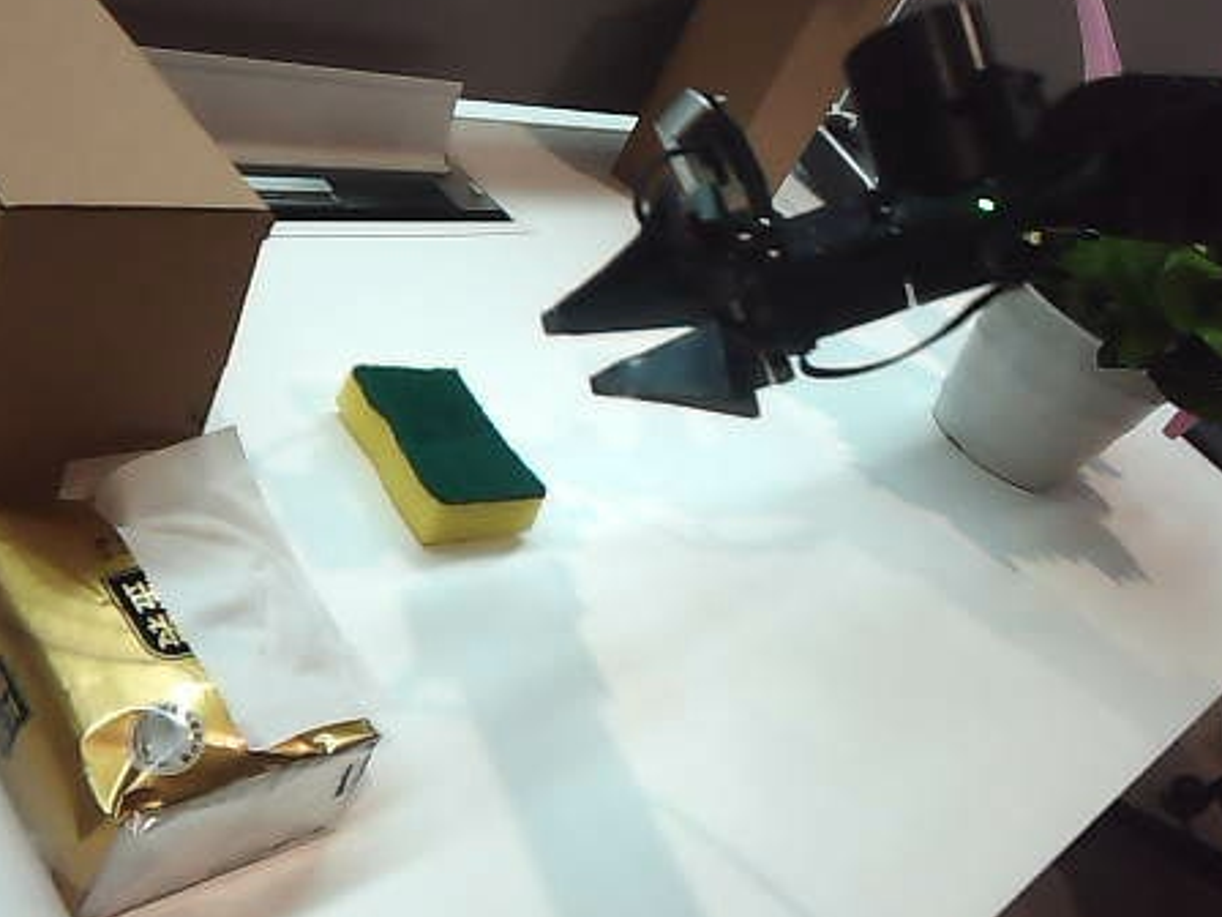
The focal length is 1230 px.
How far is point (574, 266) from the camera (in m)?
0.922
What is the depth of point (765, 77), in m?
1.002
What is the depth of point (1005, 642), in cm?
78.2
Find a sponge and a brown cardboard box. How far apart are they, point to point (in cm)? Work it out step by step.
Sponge: at (459, 484), depth ~ 60.5 cm
Brown cardboard box: at (4, 236), depth ~ 36.3 cm
Difference in the image plane ~ 13.4 cm
Depth difference = 60.5 - 36.3 = 24.2 cm
Distance = sqrt(difference in the image plane**2 + depth difference**2) = sqrt(13.4**2 + 24.2**2) = 27.7 cm
